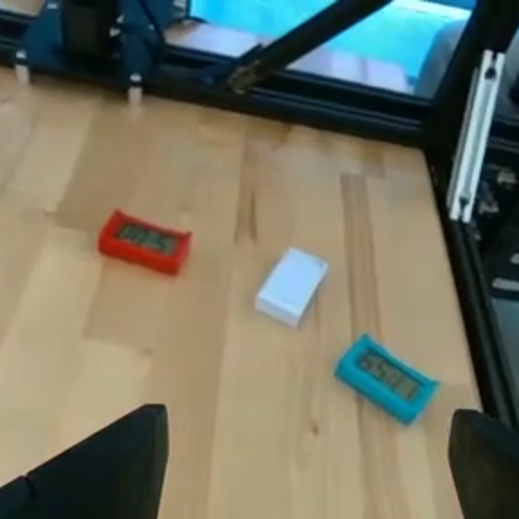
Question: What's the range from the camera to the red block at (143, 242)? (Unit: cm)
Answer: 43.6

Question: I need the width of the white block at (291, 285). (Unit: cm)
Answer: 3.6

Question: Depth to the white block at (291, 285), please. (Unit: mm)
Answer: 434

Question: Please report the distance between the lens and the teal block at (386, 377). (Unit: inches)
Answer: 15.7

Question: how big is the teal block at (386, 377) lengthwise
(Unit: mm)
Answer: 66

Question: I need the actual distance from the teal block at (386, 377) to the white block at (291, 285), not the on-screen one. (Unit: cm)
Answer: 9.7

